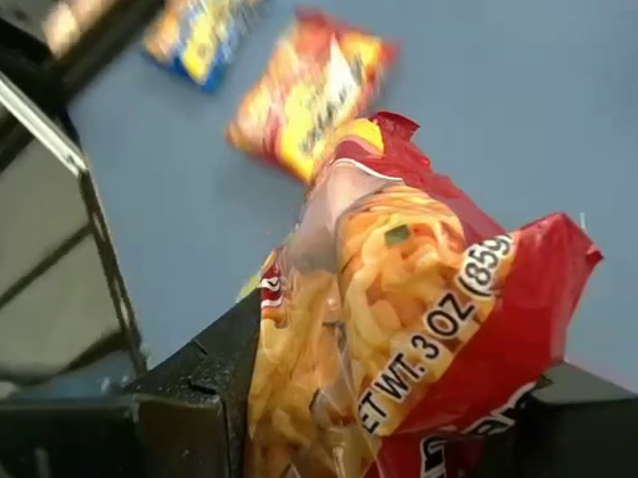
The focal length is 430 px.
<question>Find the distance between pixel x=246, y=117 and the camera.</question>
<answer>Around 362 millimeters</answer>
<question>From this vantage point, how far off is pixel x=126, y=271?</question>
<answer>Around 437 millimeters</answer>
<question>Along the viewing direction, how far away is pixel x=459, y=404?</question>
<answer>Around 58 millimeters</answer>
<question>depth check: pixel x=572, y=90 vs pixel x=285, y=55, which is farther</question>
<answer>Pixel x=285, y=55</answer>
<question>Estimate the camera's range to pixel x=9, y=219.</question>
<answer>Around 554 millimeters</answer>
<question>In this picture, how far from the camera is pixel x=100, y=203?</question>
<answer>Around 481 millimeters</answer>
